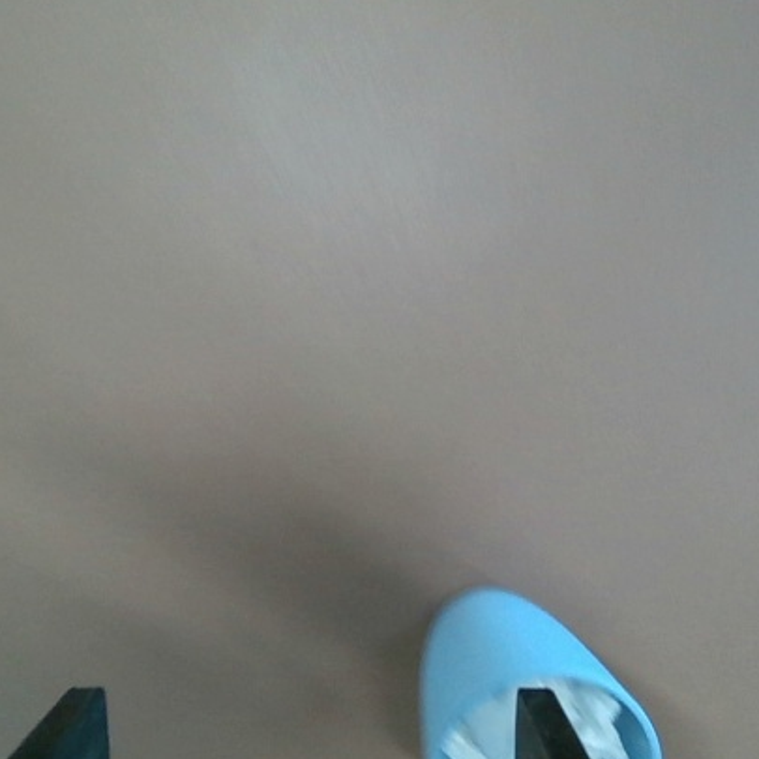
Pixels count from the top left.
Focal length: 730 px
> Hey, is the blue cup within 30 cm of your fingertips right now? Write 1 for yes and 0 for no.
1
